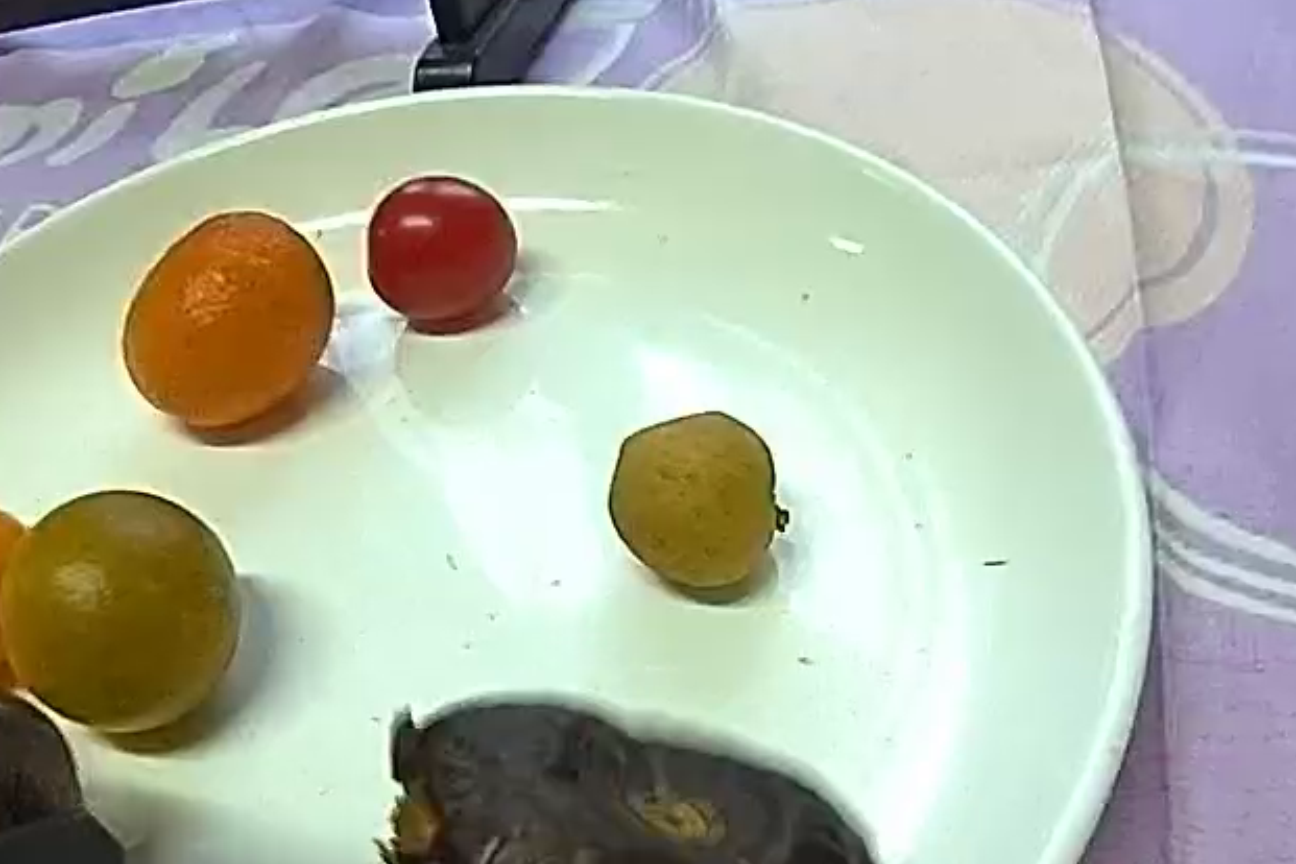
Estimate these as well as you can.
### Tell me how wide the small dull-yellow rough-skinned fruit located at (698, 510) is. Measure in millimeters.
25 millimeters

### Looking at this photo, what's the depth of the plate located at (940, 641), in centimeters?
18.9 centimeters

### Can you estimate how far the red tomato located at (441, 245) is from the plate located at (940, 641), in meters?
0.127 meters

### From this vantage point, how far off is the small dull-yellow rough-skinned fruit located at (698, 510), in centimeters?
19.3 centimeters

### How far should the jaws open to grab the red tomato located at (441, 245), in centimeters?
3.0 centimeters

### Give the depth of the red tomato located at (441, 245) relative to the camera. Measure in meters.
0.246 meters

